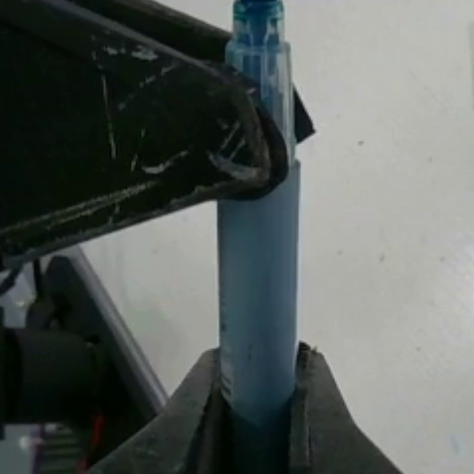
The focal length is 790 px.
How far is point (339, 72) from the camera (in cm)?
40.0
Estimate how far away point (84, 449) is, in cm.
53.0
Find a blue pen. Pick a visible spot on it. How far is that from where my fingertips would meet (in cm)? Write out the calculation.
Where the fingertips would meet: pixel (264, 368), depth ≈ 14.9 cm
Blue pen: pixel (257, 230), depth ≈ 10.4 cm
Forward = object depth - fingertip depth = 10.4 - 14.9 = -4.5 cm
Right of the fingertips ≈ 0.1 cm
Down from the fingertips ≈ -2.4 cm
Straight-line distance = √(forward² + right² + down²) = √((-4.5)² + 0.1² + (-2.4)²) = 5.1 cm
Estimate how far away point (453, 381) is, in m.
0.334
